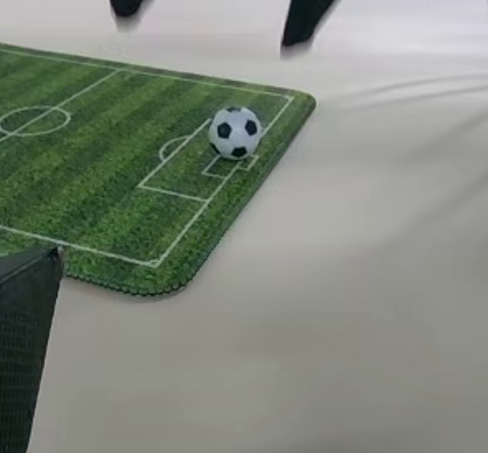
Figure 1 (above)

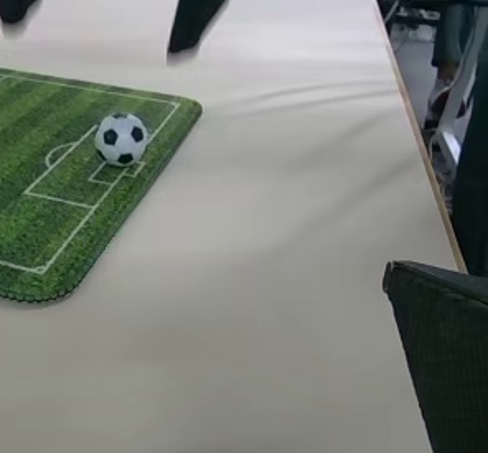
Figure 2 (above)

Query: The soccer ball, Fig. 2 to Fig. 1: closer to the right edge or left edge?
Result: Right edge
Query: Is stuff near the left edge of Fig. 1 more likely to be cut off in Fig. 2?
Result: Yes
